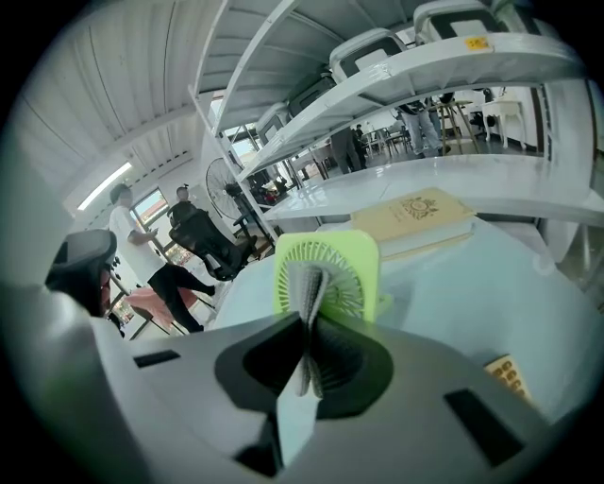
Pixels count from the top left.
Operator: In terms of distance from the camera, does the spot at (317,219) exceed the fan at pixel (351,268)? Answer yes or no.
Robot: Yes.
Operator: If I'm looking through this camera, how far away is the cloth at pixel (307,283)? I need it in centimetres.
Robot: 9.8 centimeters.
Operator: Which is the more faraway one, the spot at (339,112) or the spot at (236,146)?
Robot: The spot at (236,146).
